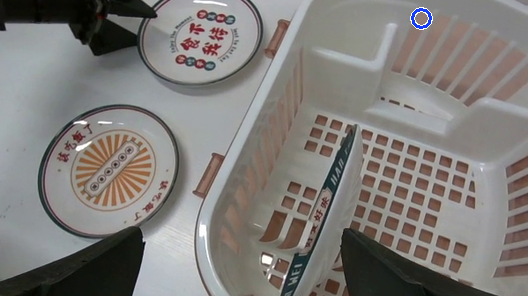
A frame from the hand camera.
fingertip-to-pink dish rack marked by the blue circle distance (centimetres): 38.8
